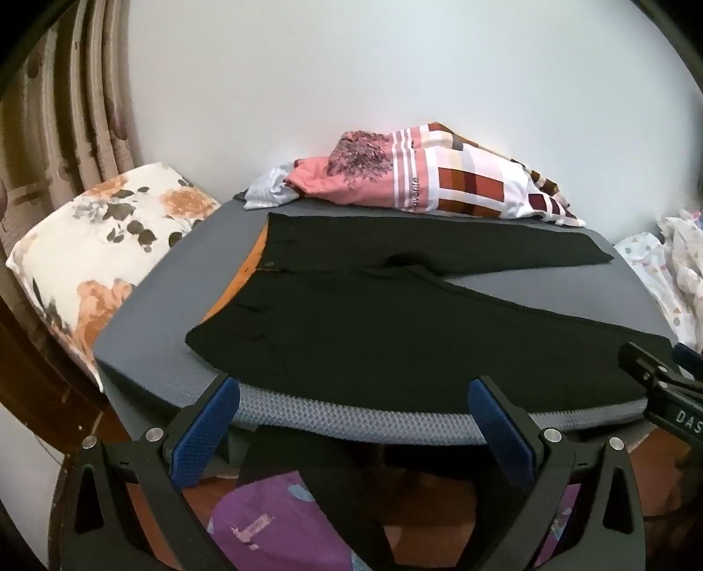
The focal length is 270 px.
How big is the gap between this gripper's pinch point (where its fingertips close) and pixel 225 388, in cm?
6.2

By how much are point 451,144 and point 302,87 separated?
43.0 cm

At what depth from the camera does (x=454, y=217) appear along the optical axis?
0.583 m

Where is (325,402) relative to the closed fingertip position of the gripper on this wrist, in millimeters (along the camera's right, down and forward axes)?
(-27, 69, 123)

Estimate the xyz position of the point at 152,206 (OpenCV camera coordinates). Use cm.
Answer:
(-53.0, -24.1, 54.0)

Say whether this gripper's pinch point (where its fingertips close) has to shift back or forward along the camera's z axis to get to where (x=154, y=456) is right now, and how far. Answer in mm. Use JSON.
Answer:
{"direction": "back", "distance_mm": 79}

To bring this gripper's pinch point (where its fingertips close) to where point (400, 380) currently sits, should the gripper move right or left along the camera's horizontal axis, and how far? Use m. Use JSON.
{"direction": "right", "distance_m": 0.049}

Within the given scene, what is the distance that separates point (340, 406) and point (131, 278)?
1.673ft

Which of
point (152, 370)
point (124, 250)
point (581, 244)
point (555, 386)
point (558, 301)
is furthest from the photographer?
point (581, 244)

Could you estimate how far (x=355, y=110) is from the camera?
60.6cm

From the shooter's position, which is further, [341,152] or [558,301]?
[341,152]

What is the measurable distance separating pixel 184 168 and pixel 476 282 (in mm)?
954

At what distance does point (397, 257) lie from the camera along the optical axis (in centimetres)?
42.3

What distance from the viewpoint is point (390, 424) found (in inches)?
9.43

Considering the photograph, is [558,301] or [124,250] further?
[124,250]

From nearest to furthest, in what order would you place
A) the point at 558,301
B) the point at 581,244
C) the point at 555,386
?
the point at 555,386
the point at 558,301
the point at 581,244

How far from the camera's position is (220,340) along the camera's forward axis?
0.301m

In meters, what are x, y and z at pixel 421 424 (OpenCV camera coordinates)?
(0.066, 0.123, 0.237)

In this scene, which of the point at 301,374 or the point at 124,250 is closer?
the point at 301,374

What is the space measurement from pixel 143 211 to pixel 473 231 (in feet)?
2.600

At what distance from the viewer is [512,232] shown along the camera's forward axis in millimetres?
529

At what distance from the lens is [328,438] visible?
0.245m

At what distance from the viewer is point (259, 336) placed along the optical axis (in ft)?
1.017

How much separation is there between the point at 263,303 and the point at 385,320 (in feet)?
0.543

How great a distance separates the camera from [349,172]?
0.590 metres

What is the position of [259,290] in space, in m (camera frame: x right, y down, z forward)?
(-0.139, -0.010, 0.384)

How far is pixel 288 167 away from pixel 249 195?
0.129m
